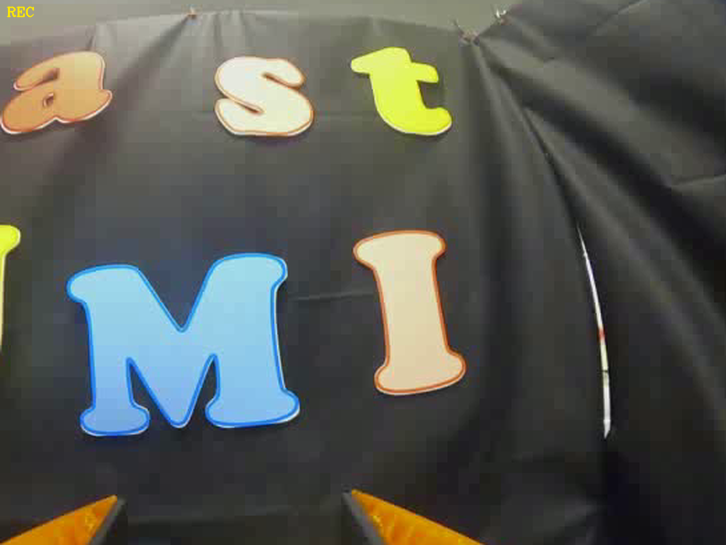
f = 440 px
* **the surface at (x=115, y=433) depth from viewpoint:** 0.52 m.
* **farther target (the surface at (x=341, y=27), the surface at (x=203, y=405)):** The surface at (x=341, y=27).
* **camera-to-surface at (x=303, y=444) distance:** 0.62 m.
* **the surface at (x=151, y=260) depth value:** 0.60 m.
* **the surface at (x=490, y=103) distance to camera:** 0.92 m.
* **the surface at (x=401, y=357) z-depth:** 0.69 m.
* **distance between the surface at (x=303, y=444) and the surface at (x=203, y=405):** 0.17 m.
